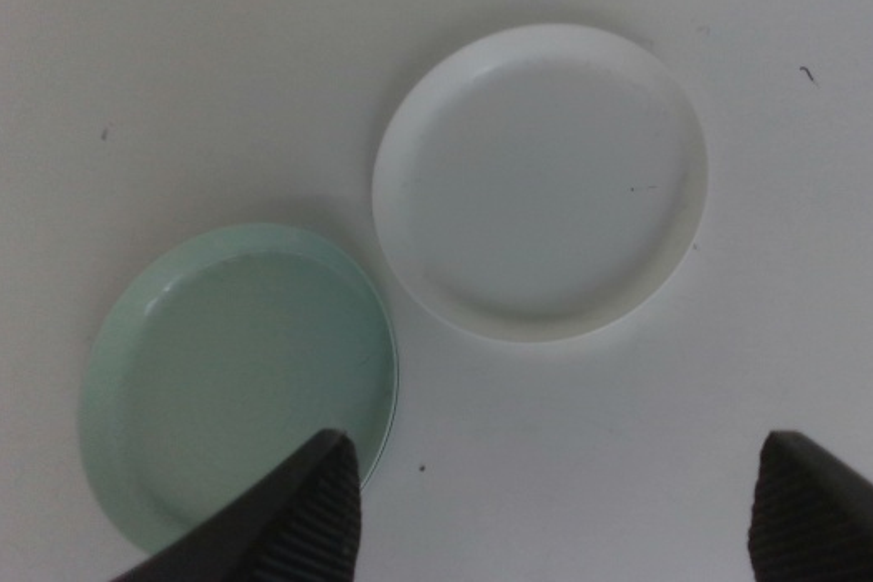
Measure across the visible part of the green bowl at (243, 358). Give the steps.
Physical span ≈ 19.3 cm
Edges: (79, 426), (389, 323)
Apparent span = √((389 - 79)² + (426 - 323)²) = 327 px
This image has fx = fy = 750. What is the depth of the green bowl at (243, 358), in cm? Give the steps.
Depth = focal length · physical span / apparent span = 750 · 19.3 / 327 = 44.3 cm
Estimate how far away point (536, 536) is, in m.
0.387
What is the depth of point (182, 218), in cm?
47.5
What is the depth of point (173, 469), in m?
0.433
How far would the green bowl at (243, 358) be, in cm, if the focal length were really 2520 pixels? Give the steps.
Depth = focal length · physical span / apparent span = 2520 · 19.3 / 327 = 148.7 cm
